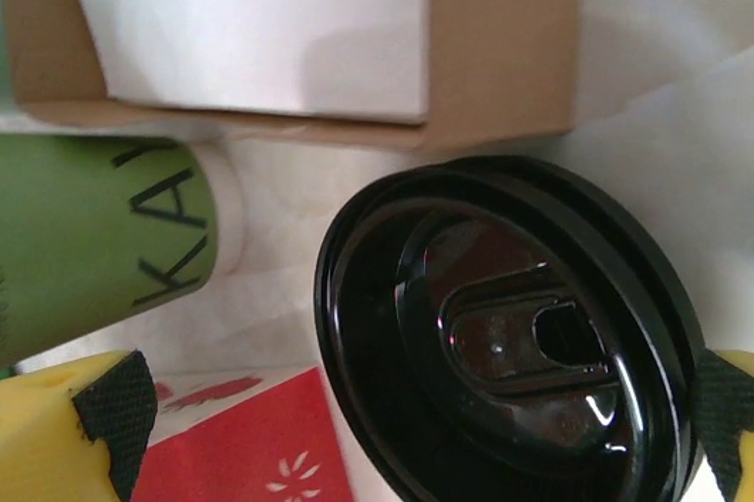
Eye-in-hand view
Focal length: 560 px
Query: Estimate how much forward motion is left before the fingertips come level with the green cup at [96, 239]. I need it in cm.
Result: 8.1 centimeters more.
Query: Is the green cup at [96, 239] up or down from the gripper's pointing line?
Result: It's down in the gripper's frame.
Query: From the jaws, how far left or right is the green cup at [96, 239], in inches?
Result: That's 4.1 inches left.
